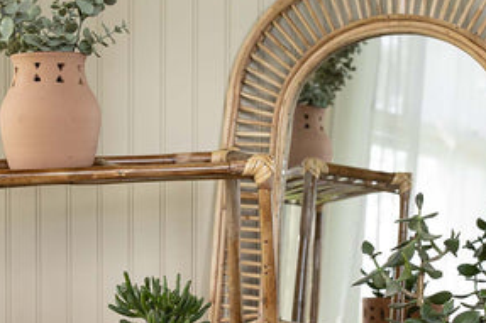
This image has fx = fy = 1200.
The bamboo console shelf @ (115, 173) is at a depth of 1.39 m.
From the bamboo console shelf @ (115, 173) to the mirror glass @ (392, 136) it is 0.38 m.
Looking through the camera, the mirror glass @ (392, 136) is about 1.55 m away.
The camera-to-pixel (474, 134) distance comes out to 1.53 m.
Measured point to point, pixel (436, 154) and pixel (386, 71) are 0.13 m apart.
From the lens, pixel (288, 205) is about 1.61 m away.
